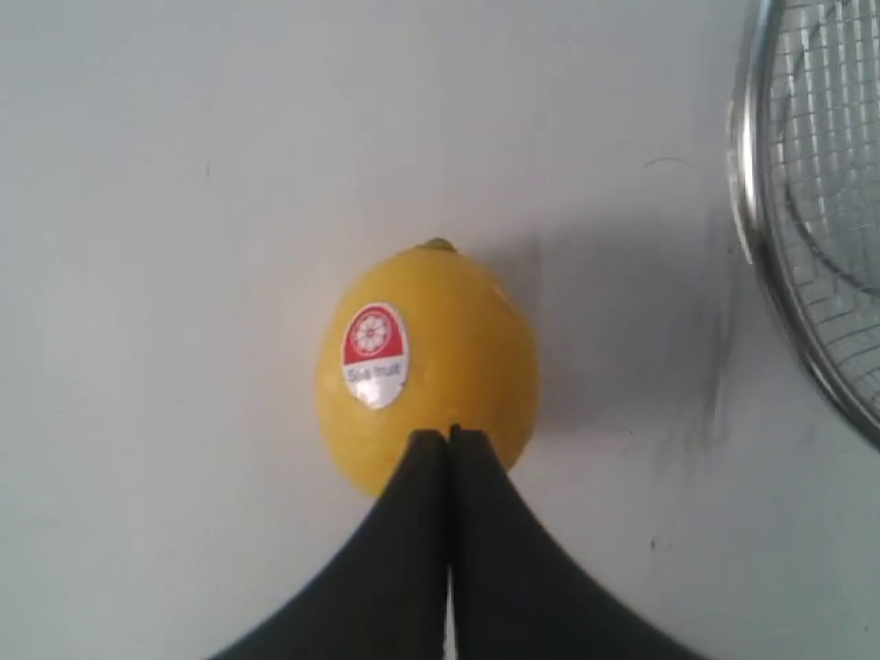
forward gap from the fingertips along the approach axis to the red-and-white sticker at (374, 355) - 3.6 cm.
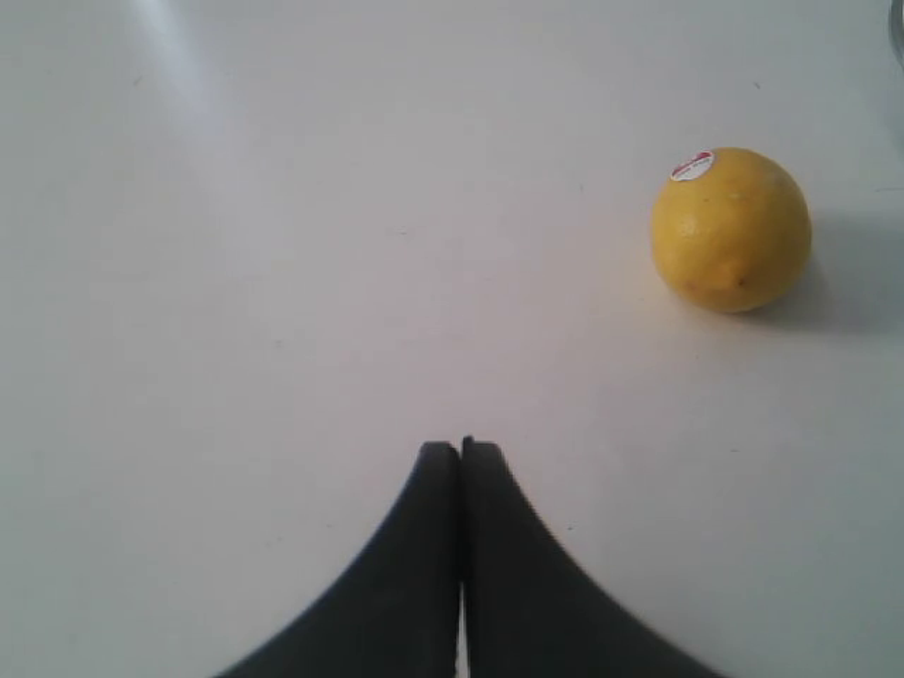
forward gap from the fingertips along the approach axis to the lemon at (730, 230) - 12.8 cm.
